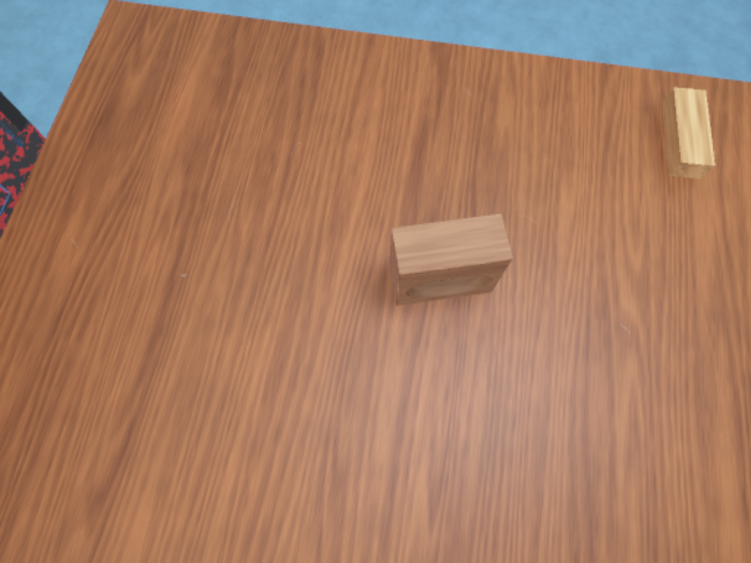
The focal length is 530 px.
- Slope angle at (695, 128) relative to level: 0 degrees
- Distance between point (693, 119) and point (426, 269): 23.8cm
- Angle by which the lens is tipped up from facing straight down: 21 degrees
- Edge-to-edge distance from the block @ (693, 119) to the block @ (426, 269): 14.9cm
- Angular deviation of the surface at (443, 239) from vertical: 90 degrees
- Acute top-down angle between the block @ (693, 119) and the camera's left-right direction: 83 degrees
